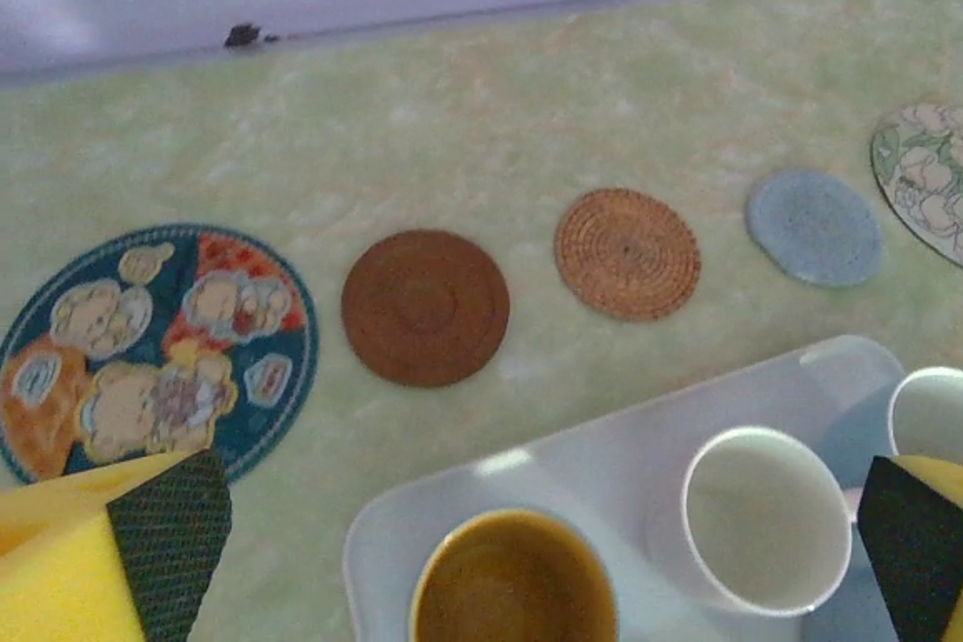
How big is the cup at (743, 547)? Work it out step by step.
Real span ≈ 8.7 cm
Edges: (699, 598), (819, 460)
Span in the image = √((819 − 699)² + (598 − 460)²) = 183 px
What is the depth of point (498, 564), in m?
0.357
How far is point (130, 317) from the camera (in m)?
0.403
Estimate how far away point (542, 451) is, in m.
0.396
